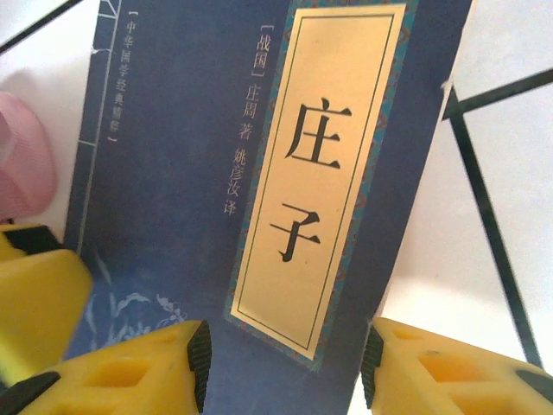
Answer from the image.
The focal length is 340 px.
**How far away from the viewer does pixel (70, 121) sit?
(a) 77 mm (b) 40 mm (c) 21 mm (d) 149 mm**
d

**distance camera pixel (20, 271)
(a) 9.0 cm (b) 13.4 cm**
a

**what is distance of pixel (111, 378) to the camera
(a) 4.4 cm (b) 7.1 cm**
b

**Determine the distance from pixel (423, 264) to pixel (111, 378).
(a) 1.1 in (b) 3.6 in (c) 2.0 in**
b

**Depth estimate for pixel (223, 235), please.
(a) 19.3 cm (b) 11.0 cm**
b

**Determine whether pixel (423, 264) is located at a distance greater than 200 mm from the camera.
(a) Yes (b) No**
b

